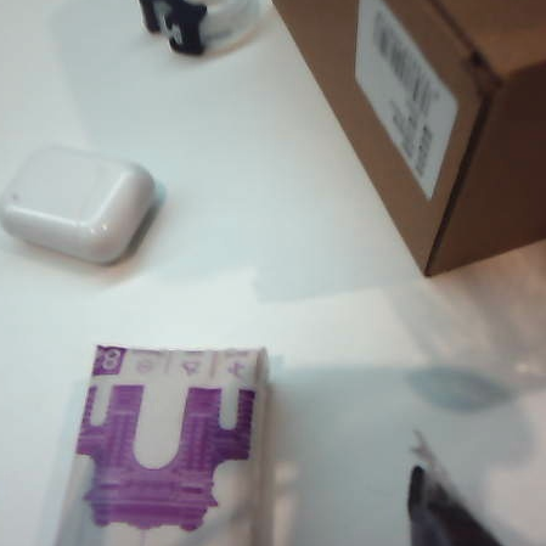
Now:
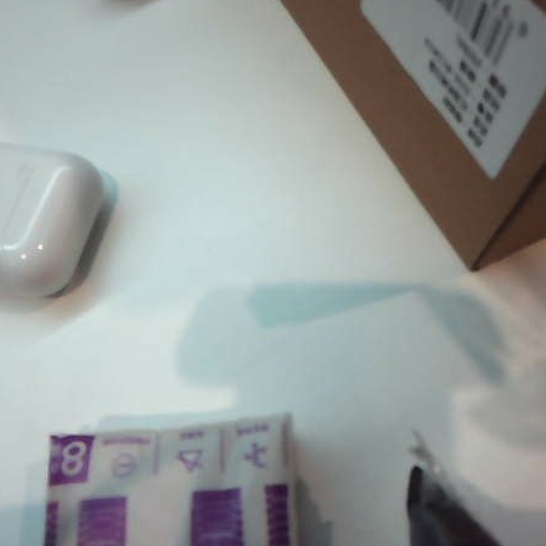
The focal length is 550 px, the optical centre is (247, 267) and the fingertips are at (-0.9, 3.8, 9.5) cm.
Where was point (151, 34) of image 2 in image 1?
[207, 84]
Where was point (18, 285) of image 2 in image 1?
[87, 251]
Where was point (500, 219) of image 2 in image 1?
[435, 231]
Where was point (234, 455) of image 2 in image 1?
[221, 368]
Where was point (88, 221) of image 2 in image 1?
[140, 214]
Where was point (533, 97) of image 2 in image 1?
[444, 141]
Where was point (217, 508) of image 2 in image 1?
[204, 399]
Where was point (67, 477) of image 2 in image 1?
[106, 370]
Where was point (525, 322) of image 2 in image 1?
[462, 319]
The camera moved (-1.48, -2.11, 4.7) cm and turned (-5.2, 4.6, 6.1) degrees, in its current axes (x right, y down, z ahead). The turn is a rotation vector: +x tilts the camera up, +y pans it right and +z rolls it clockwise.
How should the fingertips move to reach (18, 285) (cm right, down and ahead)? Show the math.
Same point in image 1: (87, 251)
Lens distortion: small
Corrected for the turn = (87, 251) rotated by (5.2, -4.6, -6.1) degrees = (33, 220)
Parallax in y = 220 - 285 = -65 px
Pixels from centre = 220 - 267 = -47 px
Depth = (focal length * move down - pixels from centre * move ahead) / parallax = (550 * (-2.11) - (-47) * 4.7) / (-65) = (-1160.5 - (-220.9)) / (-65) = -939.6 / (-65) = 14.5 cm
Right of the camera = (x - centre x) * depth / focal length = (18 - 247) * 14.5 / 550 = -6.0 cm
Down from the camera = (y - centre y) * depth / focal length = (285 - 267) * 14.5 / 550 = 0.5 cm
Offset = (right, down, depth) - fingertips = (-6.0, 0.5, 14.5) - (-0.9, 3.8, 9.5) = (-5.1, -3.3, 5.0) cm
Between the fingers? no
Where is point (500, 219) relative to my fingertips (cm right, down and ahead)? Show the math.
Same point in image 1: (435, 231)
Lens distortion: small
Corrected for the turn = (435, 231) rotated by (5.2, -4.6, -6.1) degrees = (381, 165)
Parallax in x = 381 - 500 = -119 px
Pixels from centre = 381 - 247 = 134 px
Depth = (focal length * move right - pixels from centre * move ahead) / parallax = (550 * (-1.48) - 134 * 4.7) / (-119) = (-814 - 629.8) / (-119) = -1443.8 / (-119) = 12.1 cm
Right of the camera = (x - centre x) * depth / focal length = (500 - 247) * 12.1 / 550 = 5.6 cm
Down from the camera = (y - centre y) * depth / focal length = (219 - 267) * 12.1 / 550 = -1.1 cm
Offset = (right, down, depth) - fingertips = (5.6, -1.1, 12.1) - (-0.9, 3.8, 9.5) = (6.5, -4.9, 2.6) cm
Between the fingers? no
